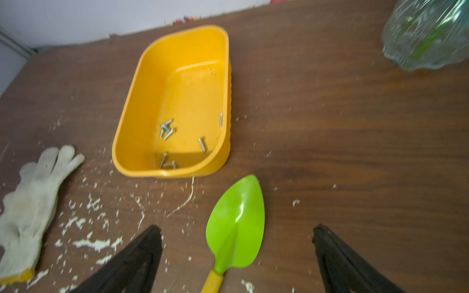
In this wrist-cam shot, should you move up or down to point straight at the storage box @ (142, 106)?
Go up to aim at the storage box @ (142, 106).
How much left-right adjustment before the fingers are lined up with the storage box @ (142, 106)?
6.3 inches left.
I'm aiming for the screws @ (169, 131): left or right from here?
That's left.
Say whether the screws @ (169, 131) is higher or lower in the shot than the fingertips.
In the shot, the screws @ (169, 131) appears higher than the fingertips.
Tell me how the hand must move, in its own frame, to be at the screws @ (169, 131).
Using the gripper's own axes, the move from the fingertips to the screws @ (169, 131) is 4.7 inches left, 1.0 inches down and 8.3 inches forward.
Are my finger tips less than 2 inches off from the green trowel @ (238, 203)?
No
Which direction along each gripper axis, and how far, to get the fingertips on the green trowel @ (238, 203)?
Using the gripper's own axes, the move from the fingertips to the green trowel @ (238, 203) is 0.2 inches right, 2.8 inches down and 3.8 inches forward.
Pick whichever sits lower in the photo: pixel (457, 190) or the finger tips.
In the photo, the finger tips appear lower than pixel (457, 190).
